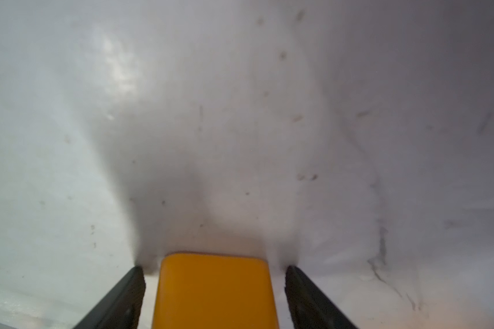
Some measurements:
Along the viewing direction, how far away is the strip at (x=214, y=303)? 75mm.
